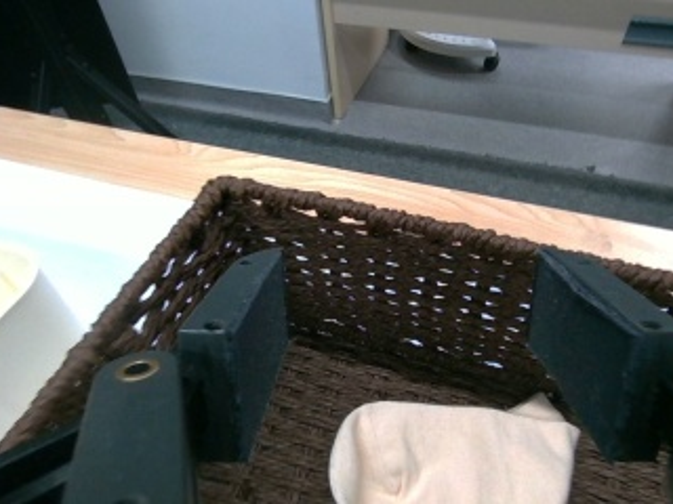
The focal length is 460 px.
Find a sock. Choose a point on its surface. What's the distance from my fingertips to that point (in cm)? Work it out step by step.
Where the fingertips would meet: pixel (407, 278), depth: about 11.2 cm
Sock: pixel (453, 458), depth: about 22.9 cm
Forward = object depth - fingertip depth = 22.9 - 11.2 = 11.7 cm
Right of the fingertips: about 3.3 cm
Down from the fingertips: about 9.8 cm
Distance = sqrt(forward^2 + right^2 + down^2) = sqrt(11.7^2 + 3.3^2 + 9.8^2) = 15.6 cm
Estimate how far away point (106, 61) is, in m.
1.357
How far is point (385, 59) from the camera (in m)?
1.798
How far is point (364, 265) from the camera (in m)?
0.231
